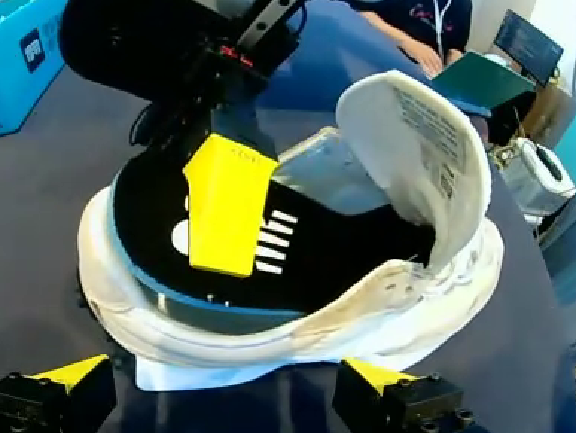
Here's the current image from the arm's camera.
What's the as-the-crow-flies distance from the surface at (x=366, y=43) to the black insole at (x=152, y=223)? 63.2 centimeters
What's the depth to the black insole at (x=152, y=223)? 9.2 centimeters
The surface at (x=232, y=405) is less than 10 centimeters from camera, true? Yes or no? no
Quick one: depth of the surface at (x=366, y=107)? 11.0 centimeters
Camera-to-surface at (x=146, y=213) range? 9.2 centimeters
The surface at (x=366, y=43) and the surface at (x=216, y=177): which one is nearer to the camera? the surface at (x=216, y=177)
Q: distance between the surface at (x=146, y=213) and the surface at (x=216, y=177)? 2.6 centimeters
